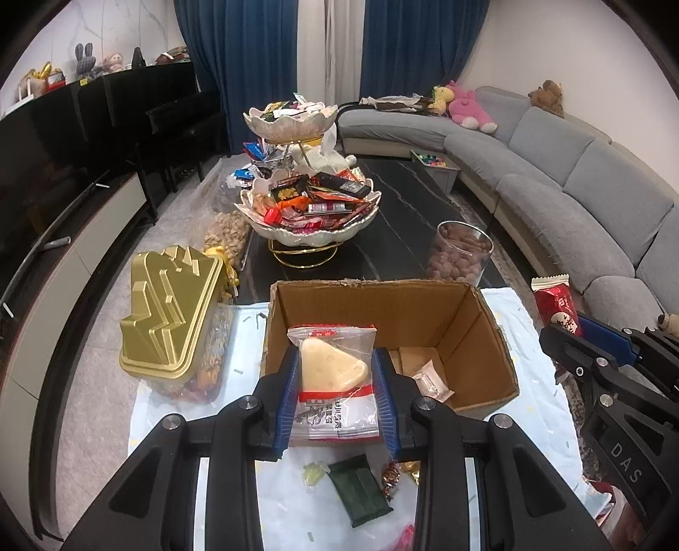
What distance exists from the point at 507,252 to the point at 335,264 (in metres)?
1.155

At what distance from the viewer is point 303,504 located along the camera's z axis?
0.717 ft

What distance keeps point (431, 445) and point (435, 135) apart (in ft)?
6.369

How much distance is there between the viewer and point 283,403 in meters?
0.074

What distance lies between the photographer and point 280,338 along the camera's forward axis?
10.52 inches

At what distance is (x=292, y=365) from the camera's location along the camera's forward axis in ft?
0.322

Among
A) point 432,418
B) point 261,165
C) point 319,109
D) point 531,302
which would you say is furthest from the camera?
point 531,302

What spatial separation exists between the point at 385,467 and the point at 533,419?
0.821 feet

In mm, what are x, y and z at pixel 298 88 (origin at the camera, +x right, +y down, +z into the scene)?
(-360, -1676, 1868)

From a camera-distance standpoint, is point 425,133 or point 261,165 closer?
point 261,165

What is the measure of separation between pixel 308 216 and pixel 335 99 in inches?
87.04

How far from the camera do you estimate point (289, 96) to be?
6.232 ft

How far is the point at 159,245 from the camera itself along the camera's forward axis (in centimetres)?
122.1

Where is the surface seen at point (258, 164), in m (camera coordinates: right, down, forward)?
(-0.256, -0.357, 0.754)

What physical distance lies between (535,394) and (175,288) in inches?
21.87

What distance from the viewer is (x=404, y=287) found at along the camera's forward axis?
27.9 cm

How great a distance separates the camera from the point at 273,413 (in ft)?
0.226

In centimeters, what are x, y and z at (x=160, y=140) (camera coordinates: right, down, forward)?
(-114.2, -89.1, 122.5)

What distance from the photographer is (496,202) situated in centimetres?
114.7

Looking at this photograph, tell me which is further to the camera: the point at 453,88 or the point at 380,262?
the point at 453,88

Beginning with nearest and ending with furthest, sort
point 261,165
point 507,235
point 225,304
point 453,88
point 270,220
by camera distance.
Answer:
point 225,304 < point 270,220 < point 261,165 < point 507,235 < point 453,88

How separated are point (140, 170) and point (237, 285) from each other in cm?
136.9

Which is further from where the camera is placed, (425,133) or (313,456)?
(425,133)
